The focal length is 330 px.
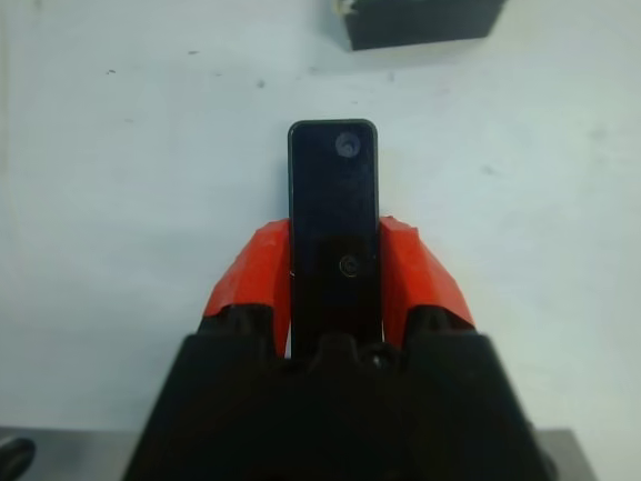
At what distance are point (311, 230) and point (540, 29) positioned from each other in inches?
3.91

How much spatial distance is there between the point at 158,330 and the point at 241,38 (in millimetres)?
113

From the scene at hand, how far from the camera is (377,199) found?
10.3 cm

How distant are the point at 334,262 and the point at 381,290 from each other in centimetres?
1.7

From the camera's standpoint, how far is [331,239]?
0.339 feet

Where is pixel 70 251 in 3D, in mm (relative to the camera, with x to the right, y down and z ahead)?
(-99, 5, 134)

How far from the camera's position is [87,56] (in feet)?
0.453

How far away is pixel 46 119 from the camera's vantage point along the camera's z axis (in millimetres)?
140

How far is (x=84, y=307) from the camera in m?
0.132

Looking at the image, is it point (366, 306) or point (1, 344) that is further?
point (1, 344)

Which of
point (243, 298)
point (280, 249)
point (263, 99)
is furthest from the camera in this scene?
point (263, 99)

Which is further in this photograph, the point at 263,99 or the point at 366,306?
the point at 263,99

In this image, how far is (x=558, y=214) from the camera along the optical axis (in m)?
0.103

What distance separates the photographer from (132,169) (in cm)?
13.1

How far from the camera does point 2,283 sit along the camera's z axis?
0.139m

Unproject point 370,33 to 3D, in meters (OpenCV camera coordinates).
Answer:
(0.016, -0.066, 0.109)

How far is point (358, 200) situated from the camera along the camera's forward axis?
0.338 feet

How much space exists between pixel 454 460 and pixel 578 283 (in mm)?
90

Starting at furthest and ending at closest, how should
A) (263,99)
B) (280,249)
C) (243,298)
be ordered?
(263,99), (280,249), (243,298)

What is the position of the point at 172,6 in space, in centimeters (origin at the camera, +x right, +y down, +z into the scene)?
(-5.6, -9.0, 13.2)

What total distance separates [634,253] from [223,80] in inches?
5.93

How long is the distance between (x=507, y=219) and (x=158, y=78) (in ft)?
0.448

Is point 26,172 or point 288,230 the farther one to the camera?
point 26,172
